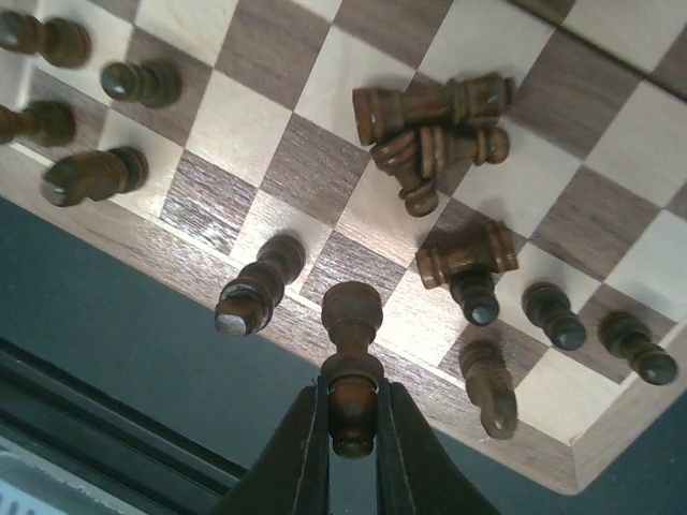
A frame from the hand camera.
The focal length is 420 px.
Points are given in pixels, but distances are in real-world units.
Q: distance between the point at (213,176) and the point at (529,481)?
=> 20.4 centimeters
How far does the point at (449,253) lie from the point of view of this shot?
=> 14.0 centimeters
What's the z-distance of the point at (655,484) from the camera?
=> 19.6 centimeters
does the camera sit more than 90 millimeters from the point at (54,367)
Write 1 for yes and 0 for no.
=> 1
